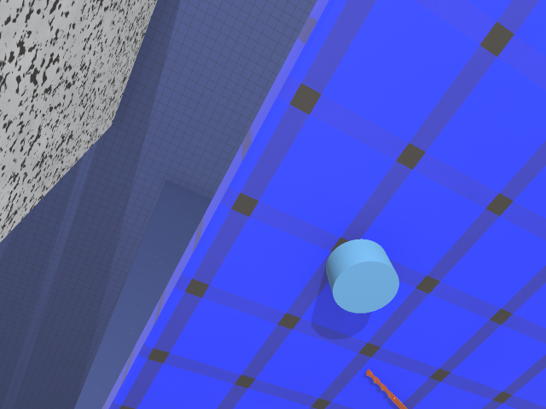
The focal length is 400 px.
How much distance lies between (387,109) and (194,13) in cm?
85.7

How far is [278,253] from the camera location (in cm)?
21.2

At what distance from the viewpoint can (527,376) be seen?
0.28 metres

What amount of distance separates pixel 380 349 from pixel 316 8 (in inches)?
7.91

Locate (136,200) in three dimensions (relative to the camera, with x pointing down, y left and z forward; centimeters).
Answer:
(-1.1, 38.3, 112.3)

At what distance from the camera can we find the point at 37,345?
1.36 m

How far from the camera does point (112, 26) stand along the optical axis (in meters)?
0.63

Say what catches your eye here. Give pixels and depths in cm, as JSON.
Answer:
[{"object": "cap", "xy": [361, 276], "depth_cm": 19.8}]

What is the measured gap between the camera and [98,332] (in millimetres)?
1353

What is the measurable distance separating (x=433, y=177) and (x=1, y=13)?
339 millimetres

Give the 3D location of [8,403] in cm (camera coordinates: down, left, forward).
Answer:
(74.6, 98.9, 149.4)

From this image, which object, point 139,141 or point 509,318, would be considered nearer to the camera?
point 509,318

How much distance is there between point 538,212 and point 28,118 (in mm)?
497

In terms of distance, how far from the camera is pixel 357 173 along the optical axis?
0.19 metres

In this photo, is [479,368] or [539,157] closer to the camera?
[539,157]

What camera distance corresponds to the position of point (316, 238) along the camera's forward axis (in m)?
0.21

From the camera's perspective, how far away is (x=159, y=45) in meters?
0.93

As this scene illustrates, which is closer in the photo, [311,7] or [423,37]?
[423,37]
